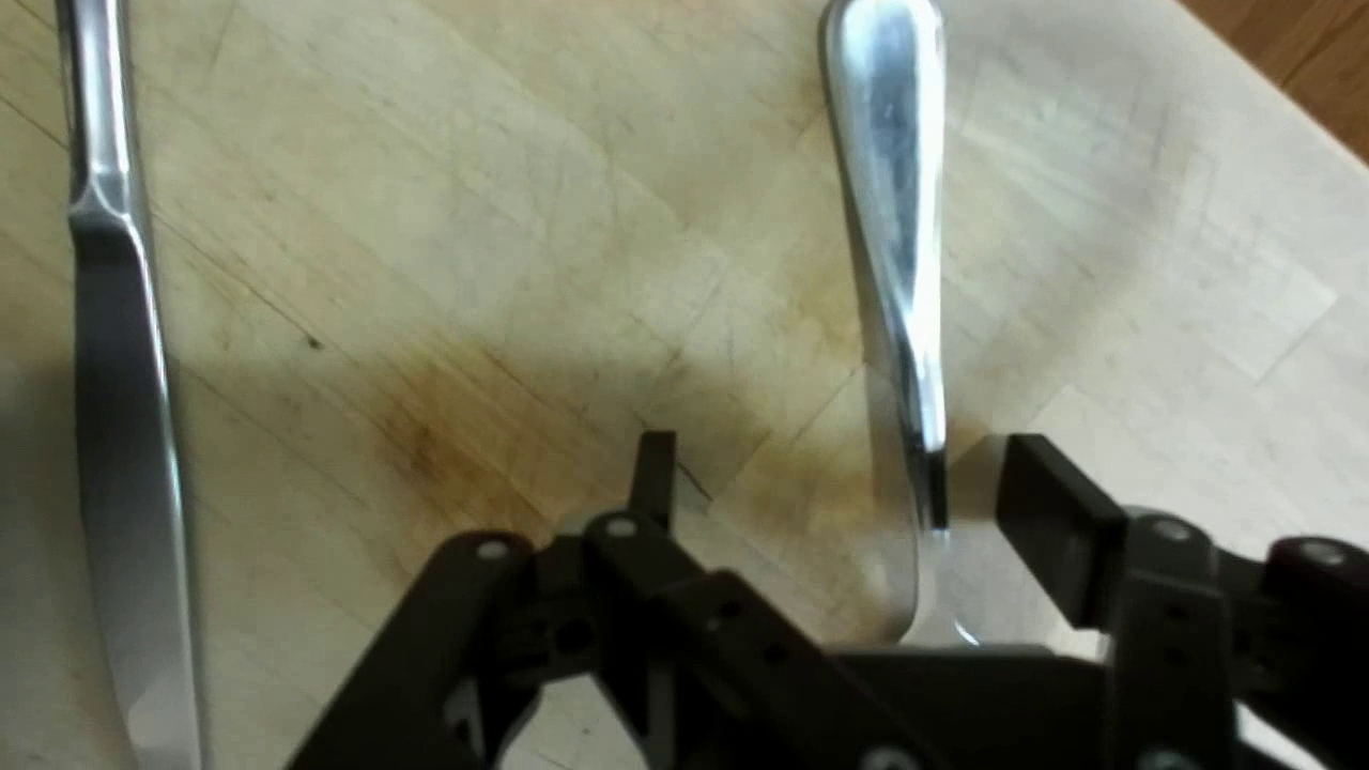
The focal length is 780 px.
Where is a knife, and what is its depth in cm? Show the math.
Location: (127, 406)
Edge pixels: (75, 390), (167, 381)
Span in pixels = √((167 − 75)² + (390 − 381)²) = 92 px
Real span ≈ 2.1 cm
Distance = focal length × real span ÷ span in pixels = 780 × 2.1 ÷ 92 = 17.8 cm
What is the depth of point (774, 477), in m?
0.168
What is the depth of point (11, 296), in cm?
17.0
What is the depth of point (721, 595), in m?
0.097
